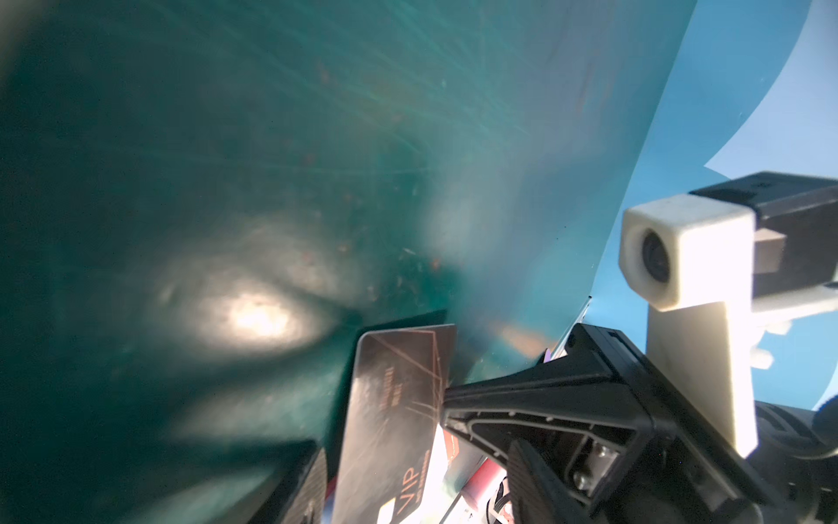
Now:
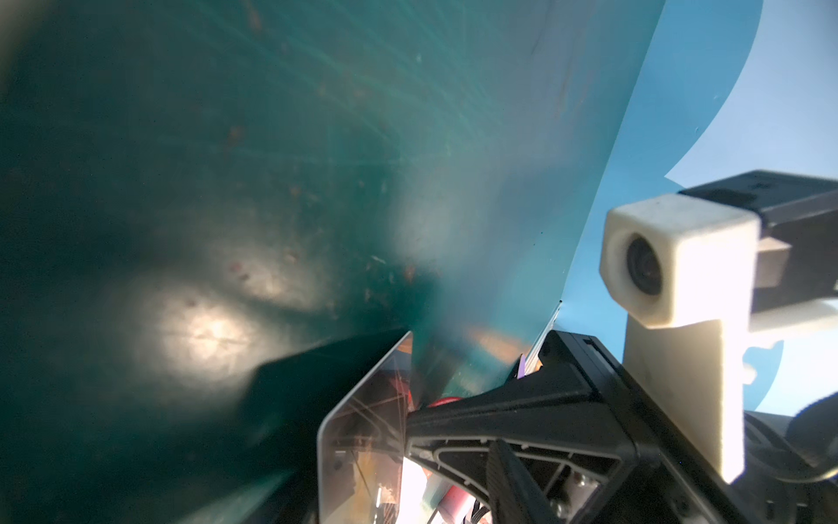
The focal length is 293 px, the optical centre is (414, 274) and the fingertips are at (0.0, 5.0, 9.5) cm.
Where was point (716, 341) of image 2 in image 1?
[722, 321]
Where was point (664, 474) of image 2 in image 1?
[681, 446]
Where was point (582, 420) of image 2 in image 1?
[603, 397]
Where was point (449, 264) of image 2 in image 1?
[473, 257]
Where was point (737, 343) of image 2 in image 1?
[742, 323]
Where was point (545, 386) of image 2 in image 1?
[569, 369]
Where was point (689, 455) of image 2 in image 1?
[706, 432]
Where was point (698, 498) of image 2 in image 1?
[715, 471]
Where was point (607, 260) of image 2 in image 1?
[625, 254]
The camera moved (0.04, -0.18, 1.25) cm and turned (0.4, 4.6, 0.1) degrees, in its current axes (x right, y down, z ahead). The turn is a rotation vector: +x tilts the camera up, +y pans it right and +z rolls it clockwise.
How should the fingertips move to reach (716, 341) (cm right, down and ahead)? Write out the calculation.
Match in image 1: (722, 321)
Lens distortion: small
With the camera's turn undone = (722, 321) rotated by (-0.4, -4.6, -0.1) degrees = (677, 319)
Shift in x = 677 - 716 = -39 px
Pixels from centre = 677 - 414 = 263 px
Depth = (focal length * move right - pixels from centre * move ahead) / shift = (293 * 0.04 - 263 * 1.25) / (-39) = (11.72 - 328.75) / (-39) = -317.03 / (-39) = 8.1 cm
Right of the camera ≈ 8.4 cm
Down from the camera ≈ 1.7 cm
From the fingertips = (right, down, depth) - fingertips = (8.4, 1.7, 8.1) - (0.0, 5.0, 9.5) = (8.4, -3.3, -1.4) cm
Between the fingers? no
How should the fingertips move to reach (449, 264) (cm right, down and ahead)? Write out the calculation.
Match in image 1: (473, 257)
Lens distortion: small
With the camera's turn undone = (473, 257) rotated by (-0.4, -4.6, -0.1) degrees = (449, 259)
Shift in y = 259 - 264 = -5 px, too small to triangulate
Depth by eye ≈ 10.4 cm
Right of the camera = (x - centre x) * depth / focal length = (449 - 414) * 10.4 / 293 = 1.2 cm
Down from the camera = (y - centre y) * depth / focal length = (264 - 274) * 10.4 / 293 = -0.4 cm
From the fingertips = (right, down, depth) - fingertips = (1.2, -0.4, 10.4) - (0.0, 5.0, 9.5) = (1.2, -5.4, 0.9) cm
Between the fingers? no
